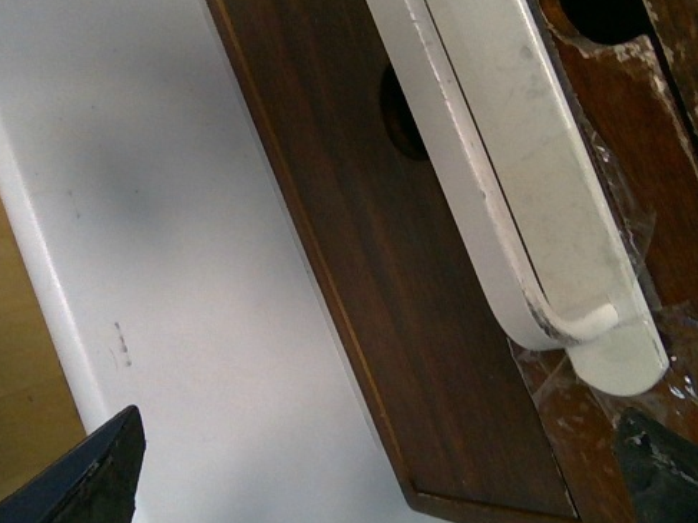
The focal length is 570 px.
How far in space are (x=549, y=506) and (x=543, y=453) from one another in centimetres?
2.4

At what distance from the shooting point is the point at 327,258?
0.959 ft

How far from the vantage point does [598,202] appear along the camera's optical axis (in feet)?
0.51

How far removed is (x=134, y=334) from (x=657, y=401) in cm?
20.7

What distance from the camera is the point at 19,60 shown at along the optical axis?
26.1cm

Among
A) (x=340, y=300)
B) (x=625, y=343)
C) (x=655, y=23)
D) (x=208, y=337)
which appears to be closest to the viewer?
(x=655, y=23)

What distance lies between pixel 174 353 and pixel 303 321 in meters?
0.07

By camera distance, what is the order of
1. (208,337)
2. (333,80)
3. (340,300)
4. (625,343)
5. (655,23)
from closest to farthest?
(655,23)
(625,343)
(333,80)
(208,337)
(340,300)

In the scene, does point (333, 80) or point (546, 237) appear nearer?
point (546, 237)

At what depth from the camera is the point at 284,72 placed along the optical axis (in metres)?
0.27

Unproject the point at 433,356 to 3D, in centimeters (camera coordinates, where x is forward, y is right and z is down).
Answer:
(24.3, 3.6, 4.0)

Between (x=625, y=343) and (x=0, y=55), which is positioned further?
(x=0, y=55)

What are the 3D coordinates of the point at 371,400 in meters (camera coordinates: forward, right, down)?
(0.295, 0.012, 0.073)

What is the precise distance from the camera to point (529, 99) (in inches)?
6.36

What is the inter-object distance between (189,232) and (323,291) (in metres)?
0.08

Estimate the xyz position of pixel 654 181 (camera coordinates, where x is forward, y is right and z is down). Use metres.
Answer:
(0.148, 0.077, -0.020)

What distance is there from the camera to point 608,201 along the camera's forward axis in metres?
0.16

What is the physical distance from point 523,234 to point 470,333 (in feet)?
0.19

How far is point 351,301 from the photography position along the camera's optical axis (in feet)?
0.94

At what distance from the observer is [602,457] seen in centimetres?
18.5

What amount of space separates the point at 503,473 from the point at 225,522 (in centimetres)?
12.7

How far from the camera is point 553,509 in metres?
0.21

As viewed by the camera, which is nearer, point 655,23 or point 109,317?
point 655,23
